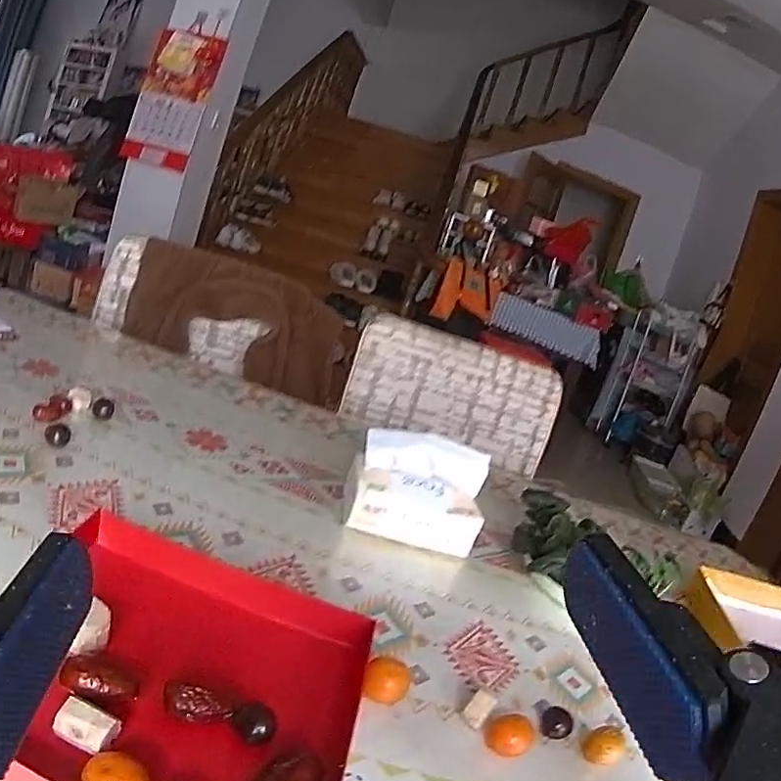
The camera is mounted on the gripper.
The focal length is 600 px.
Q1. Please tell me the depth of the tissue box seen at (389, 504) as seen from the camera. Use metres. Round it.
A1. 0.59 m

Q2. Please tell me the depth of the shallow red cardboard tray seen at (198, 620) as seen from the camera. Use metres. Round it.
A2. 0.41 m

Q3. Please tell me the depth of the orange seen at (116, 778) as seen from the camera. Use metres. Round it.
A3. 0.24 m

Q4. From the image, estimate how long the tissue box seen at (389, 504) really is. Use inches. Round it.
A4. 6 in

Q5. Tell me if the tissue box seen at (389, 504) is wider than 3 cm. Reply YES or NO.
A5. YES

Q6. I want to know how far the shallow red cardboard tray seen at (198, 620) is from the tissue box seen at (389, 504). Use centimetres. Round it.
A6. 24 cm

